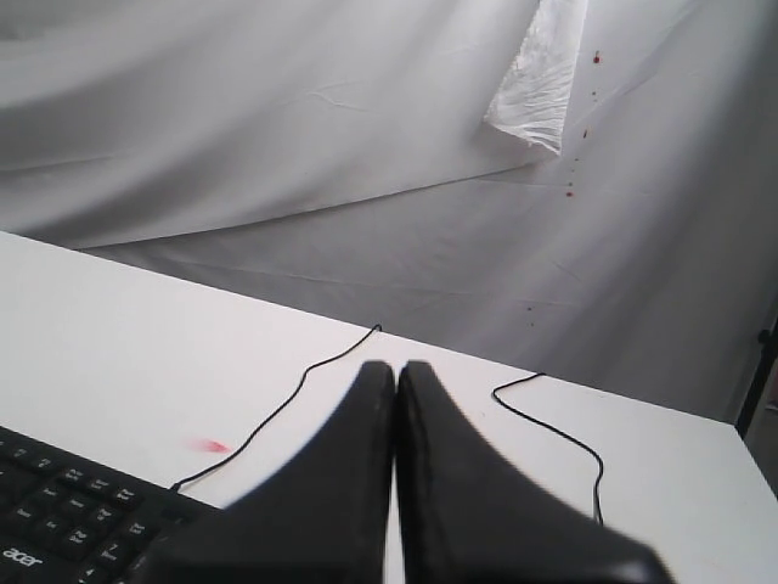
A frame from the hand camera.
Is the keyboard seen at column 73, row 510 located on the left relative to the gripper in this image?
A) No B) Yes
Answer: B
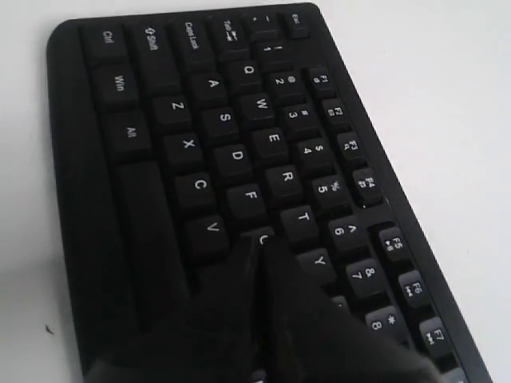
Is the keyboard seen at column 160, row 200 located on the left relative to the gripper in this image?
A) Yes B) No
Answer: A
